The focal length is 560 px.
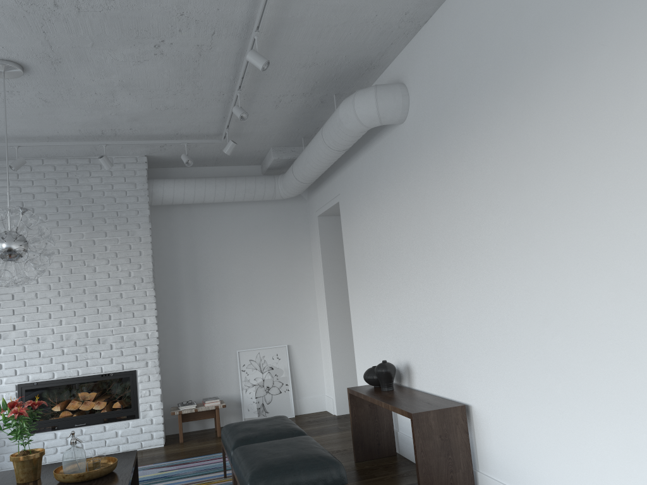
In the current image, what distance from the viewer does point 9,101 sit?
179 inches

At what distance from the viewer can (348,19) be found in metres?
3.74

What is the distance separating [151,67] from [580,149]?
10.1ft

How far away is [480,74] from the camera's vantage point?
3.29 m

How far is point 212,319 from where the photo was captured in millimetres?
6907

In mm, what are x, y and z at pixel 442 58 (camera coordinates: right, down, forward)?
(789, -1221, 3714)

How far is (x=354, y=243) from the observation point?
5698 millimetres

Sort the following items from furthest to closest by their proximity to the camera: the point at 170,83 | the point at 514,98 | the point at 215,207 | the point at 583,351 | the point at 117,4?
the point at 215,207
the point at 170,83
the point at 117,4
the point at 514,98
the point at 583,351

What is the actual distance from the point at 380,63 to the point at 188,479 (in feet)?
12.4

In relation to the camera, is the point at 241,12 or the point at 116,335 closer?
the point at 241,12

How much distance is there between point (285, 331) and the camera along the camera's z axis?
712 centimetres

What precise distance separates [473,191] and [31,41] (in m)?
2.99

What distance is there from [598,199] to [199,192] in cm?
493

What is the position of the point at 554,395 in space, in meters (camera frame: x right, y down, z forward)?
(1.17, 0.78, 2.84)

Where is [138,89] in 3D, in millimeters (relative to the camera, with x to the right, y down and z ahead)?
(-1503, -1241, 4558)

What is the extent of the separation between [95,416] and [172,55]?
3.92 metres

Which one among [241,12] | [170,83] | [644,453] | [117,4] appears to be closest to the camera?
[644,453]

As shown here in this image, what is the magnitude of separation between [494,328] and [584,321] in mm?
766

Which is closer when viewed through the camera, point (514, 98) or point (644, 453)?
point (644, 453)

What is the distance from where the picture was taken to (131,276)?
243 inches

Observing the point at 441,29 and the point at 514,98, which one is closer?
the point at 514,98

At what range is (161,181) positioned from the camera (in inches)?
257

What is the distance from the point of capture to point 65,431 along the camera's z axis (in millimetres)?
5797
